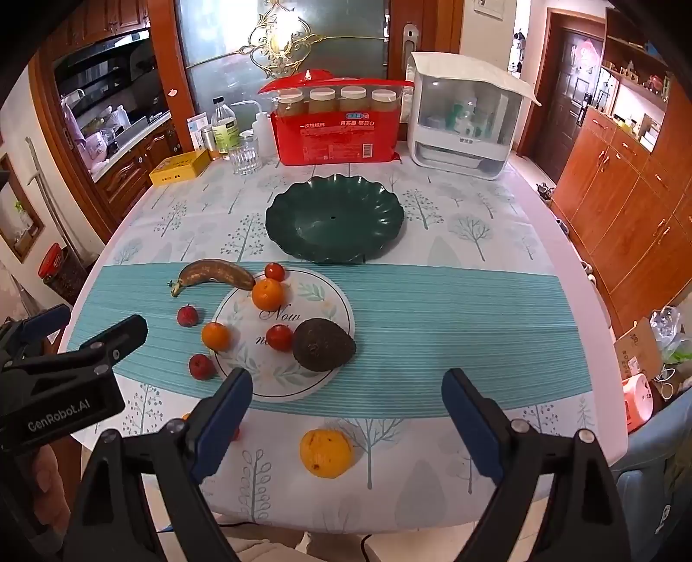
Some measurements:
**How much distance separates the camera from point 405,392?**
298mm

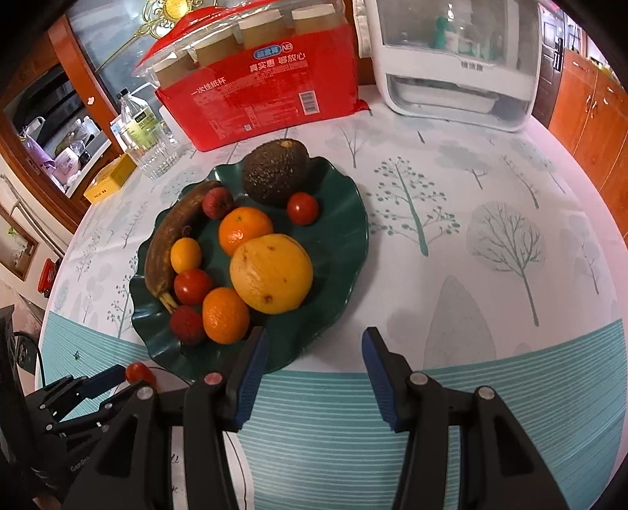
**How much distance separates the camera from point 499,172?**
204mm

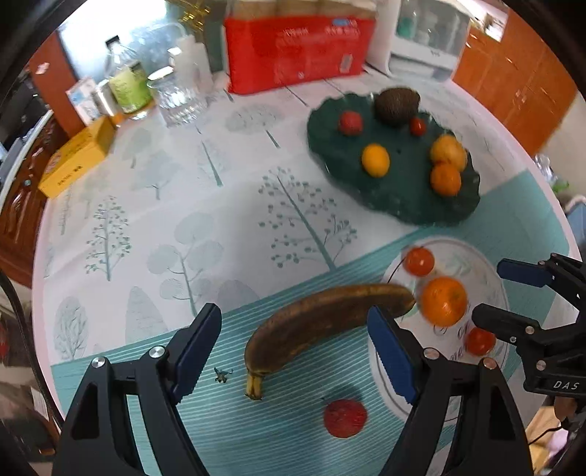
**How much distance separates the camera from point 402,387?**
66mm

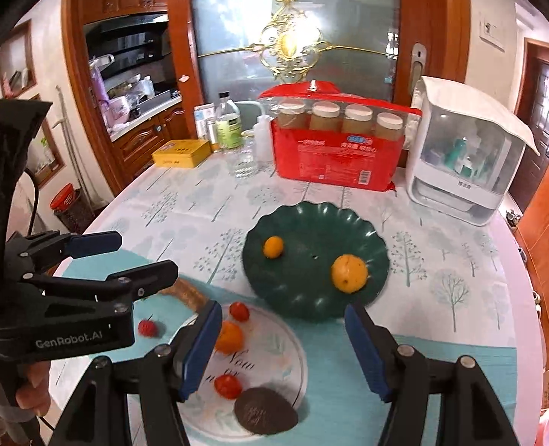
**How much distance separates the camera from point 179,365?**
67mm

